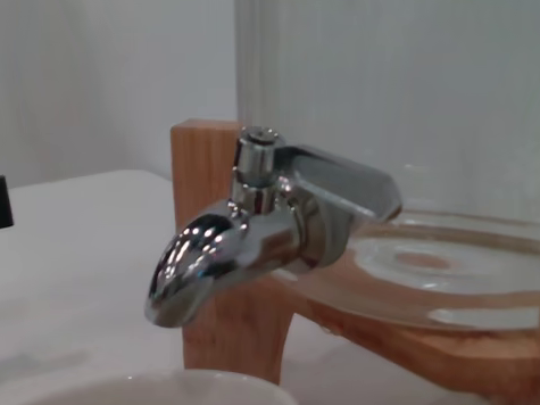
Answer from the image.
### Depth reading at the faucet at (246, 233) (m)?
0.201

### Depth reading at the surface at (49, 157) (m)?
0.891

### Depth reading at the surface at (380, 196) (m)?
0.161

